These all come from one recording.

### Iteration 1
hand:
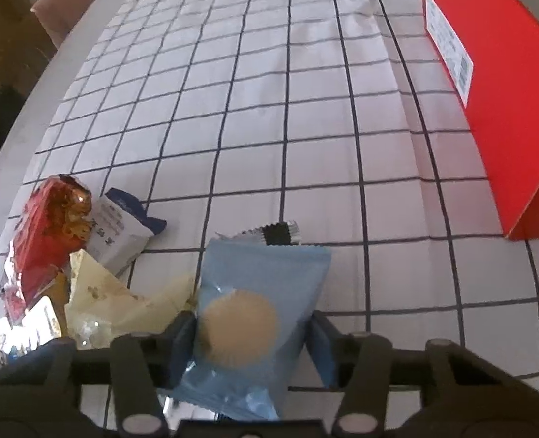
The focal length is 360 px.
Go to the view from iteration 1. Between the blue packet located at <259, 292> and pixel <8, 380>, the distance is 0.093 meters.
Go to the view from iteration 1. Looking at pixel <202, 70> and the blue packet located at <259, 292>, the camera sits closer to the blue packet located at <259, 292>.

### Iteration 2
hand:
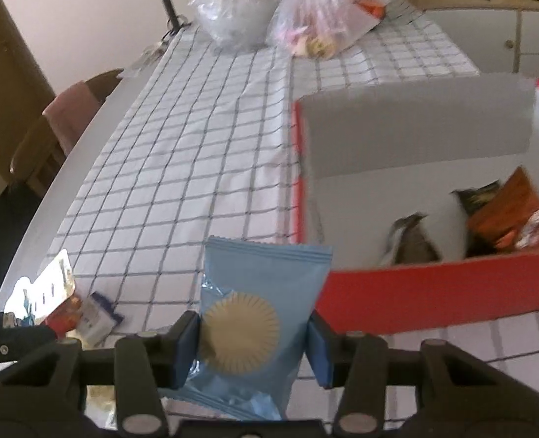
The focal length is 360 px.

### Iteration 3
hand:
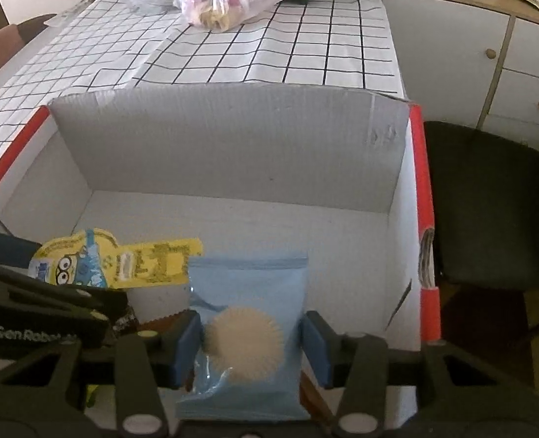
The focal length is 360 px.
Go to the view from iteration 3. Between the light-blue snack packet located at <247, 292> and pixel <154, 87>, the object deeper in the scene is pixel <154, 87>.
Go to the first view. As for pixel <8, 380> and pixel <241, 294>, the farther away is pixel <241, 294>.
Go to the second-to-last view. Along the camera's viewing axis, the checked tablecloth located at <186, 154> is 0.530 meters out.
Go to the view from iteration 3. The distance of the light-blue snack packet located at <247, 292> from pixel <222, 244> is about 0.137 meters.
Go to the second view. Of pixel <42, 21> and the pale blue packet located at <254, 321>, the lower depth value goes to the pale blue packet located at <254, 321>.
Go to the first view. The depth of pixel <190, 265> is 0.210 meters.
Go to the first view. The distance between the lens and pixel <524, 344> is 0.140 meters.
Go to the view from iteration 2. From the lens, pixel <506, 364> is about 0.231 meters away.
